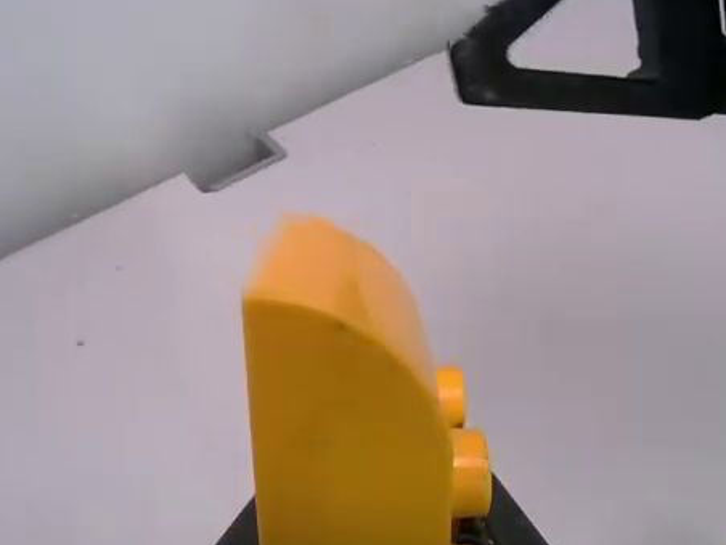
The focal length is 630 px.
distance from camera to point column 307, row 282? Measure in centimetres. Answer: 6.1
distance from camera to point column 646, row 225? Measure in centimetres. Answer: 38.9
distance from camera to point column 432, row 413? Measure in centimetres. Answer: 5.9
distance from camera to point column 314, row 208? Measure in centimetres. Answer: 40.5
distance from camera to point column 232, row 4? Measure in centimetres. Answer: 40.3
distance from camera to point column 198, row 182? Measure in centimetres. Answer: 43.0
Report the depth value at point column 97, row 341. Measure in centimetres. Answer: 34.4
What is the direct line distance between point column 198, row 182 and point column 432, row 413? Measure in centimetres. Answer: 39.6
